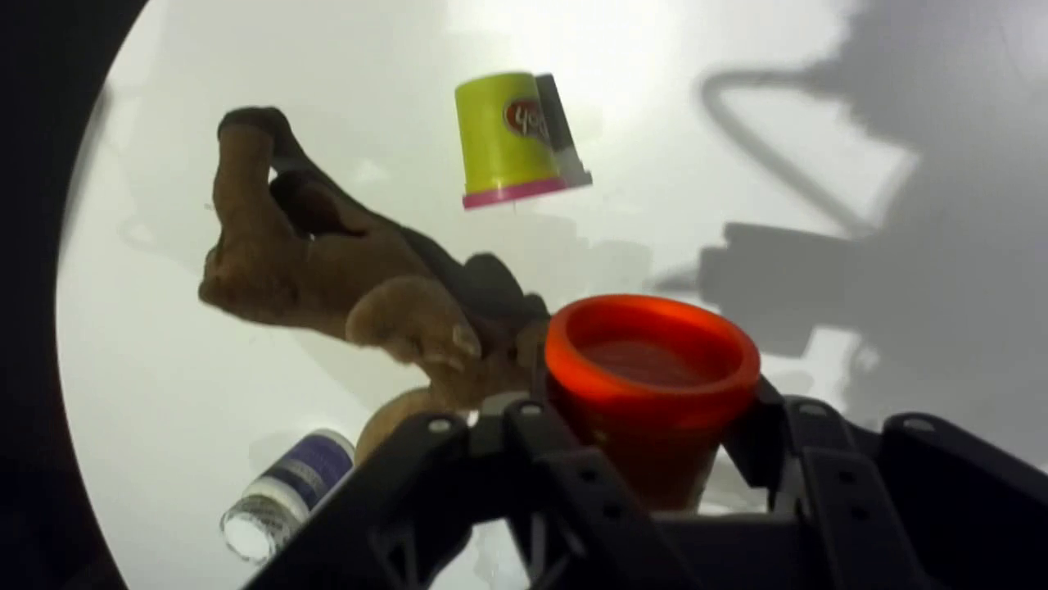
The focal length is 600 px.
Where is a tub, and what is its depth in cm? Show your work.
Pixel: (652, 406)
Opposite edges: (547, 333), (723, 434)
Span in pixels = sqrt((723 - 547)^2 + (434 - 333)^2) = 203 px
Physical span: about 4.7 cm
Distance = focal length * physical span / span in pixels = 600 * 4.7 / 203 = 13.9 cm
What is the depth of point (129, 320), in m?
0.438
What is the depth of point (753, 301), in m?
0.295
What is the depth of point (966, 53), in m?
0.234
